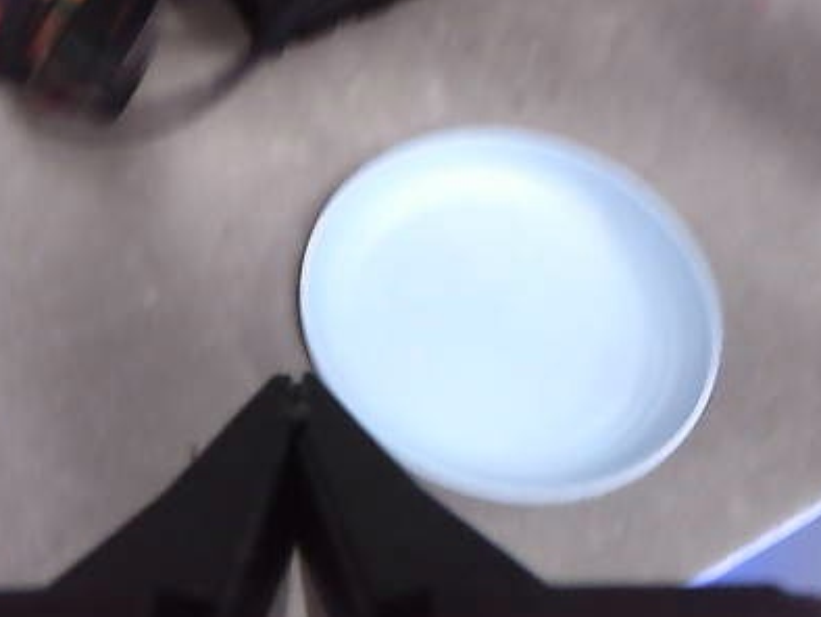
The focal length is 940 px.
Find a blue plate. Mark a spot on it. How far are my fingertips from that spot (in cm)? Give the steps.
Where the fingertips would meet: pixel (300, 441), depth ≈ 12.3 cm
Blue plate: pixel (511, 311), depth ≈ 47.0 cm
Forward = object depth - fingertip depth = 47.0 - 12.3 = 34.7 cm
Right of the fingertips ≈ 10.8 cm
Down from the fingertips ≈ 1.9 cm
Distance = √(forward² + right² + down²) = √(34.7² + 10.8² + 1.9²) = 36.4 cm
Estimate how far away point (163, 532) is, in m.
0.087
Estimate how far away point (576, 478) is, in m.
0.421
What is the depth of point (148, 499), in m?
0.426
